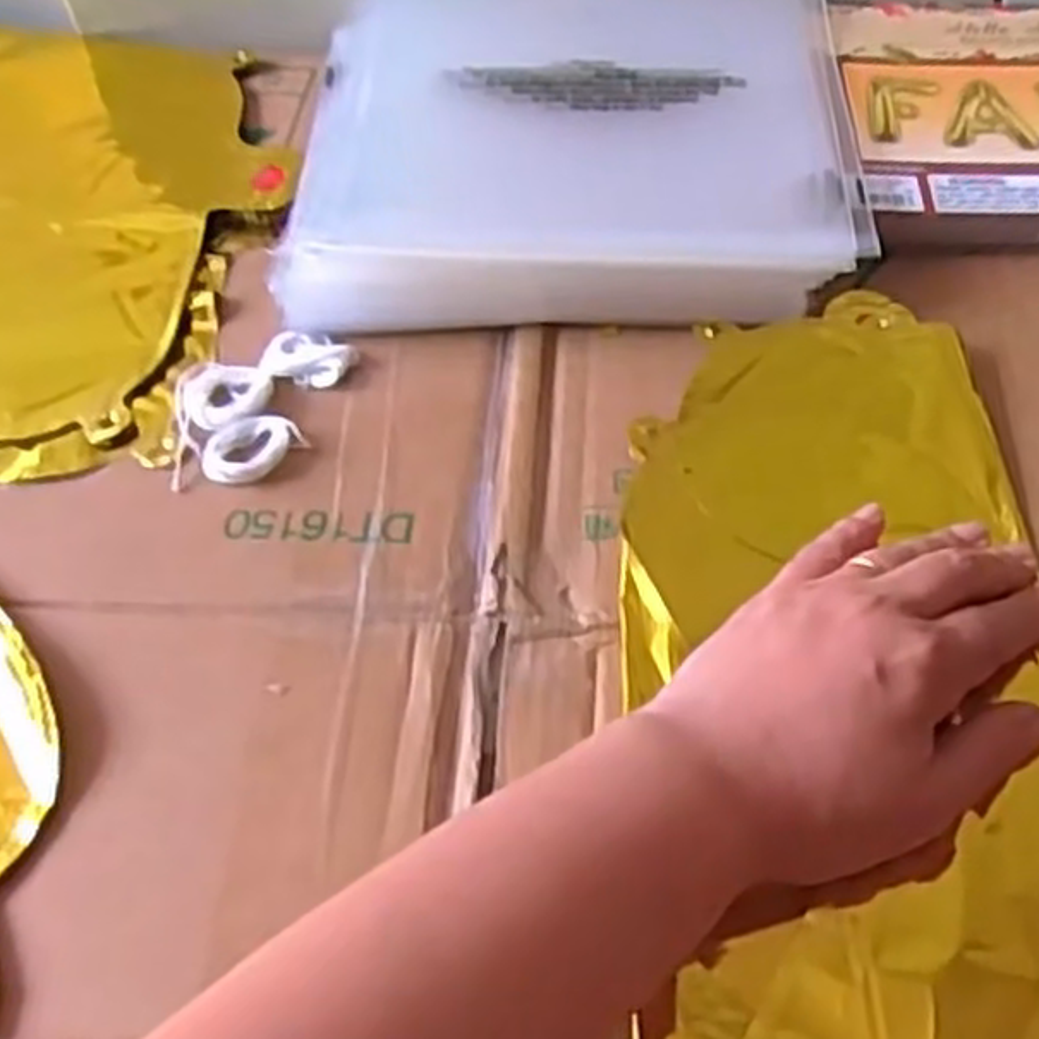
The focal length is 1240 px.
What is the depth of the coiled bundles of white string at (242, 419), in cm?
45.3
